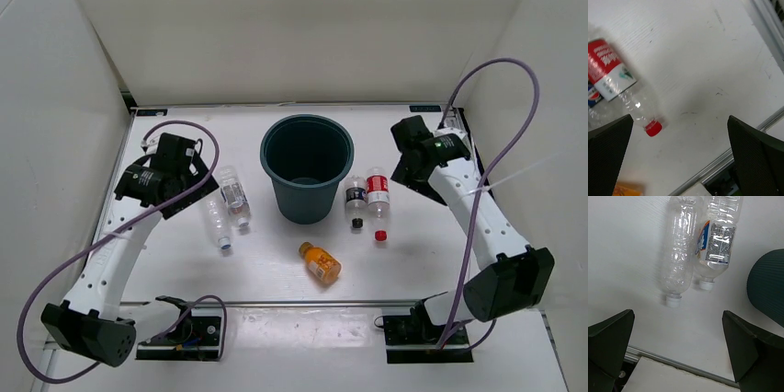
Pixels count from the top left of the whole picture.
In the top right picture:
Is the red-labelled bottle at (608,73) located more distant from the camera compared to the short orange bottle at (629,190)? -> No
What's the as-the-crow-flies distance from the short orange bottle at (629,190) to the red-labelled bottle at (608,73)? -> 10.6 inches
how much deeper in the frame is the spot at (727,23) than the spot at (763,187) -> 9.5 inches
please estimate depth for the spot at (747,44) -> 13.2 inches
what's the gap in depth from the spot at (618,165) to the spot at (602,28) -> 6.7 inches
